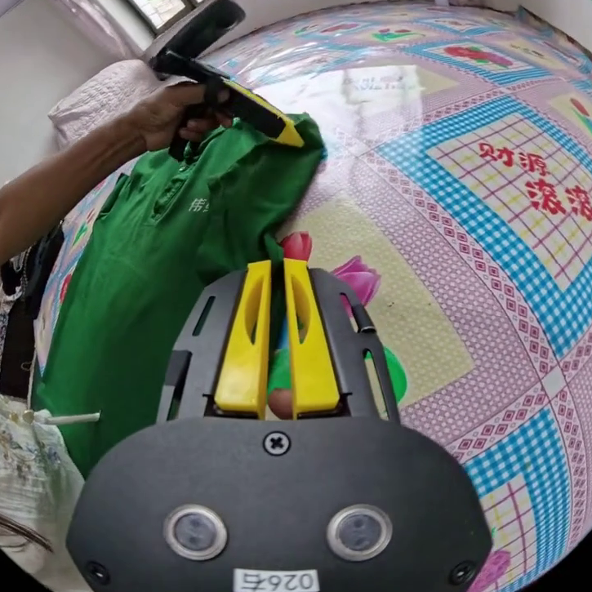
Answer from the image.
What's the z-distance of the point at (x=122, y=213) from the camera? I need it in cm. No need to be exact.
38 cm

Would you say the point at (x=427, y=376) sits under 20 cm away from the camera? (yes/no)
Yes

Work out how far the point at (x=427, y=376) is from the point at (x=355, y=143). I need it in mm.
236 mm

